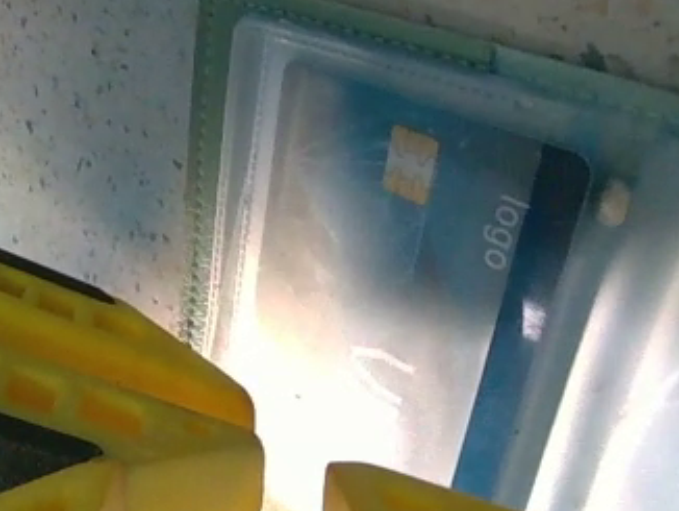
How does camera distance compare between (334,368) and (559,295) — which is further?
(334,368)

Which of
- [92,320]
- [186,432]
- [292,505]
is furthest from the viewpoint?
[292,505]

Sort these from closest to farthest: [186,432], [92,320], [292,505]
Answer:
[186,432] → [92,320] → [292,505]

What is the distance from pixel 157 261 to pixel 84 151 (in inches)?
1.42

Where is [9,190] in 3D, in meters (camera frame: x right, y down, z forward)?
(-0.099, -0.019, 0.232)

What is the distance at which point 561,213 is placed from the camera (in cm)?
11.9

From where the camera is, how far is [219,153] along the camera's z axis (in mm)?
168

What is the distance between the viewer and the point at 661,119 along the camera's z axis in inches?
4.33

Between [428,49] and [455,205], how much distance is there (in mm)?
25

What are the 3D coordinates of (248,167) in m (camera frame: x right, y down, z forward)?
(-0.018, -0.018, 0.163)

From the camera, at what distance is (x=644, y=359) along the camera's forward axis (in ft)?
0.378

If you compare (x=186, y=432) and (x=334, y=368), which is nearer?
(x=186, y=432)

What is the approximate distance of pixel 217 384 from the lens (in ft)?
0.472

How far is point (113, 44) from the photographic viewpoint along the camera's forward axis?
0.181m

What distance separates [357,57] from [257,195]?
0.040 m

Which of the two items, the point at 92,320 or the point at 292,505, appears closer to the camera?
the point at 92,320

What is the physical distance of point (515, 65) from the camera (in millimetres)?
122

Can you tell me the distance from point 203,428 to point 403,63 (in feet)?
0.213

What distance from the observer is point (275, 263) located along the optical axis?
16.4 centimetres

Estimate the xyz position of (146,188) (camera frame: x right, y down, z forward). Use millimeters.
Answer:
(-45, -16, 188)

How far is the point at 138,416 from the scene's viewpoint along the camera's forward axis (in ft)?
0.386

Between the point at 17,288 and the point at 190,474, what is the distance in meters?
0.054

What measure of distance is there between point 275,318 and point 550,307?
0.206ft
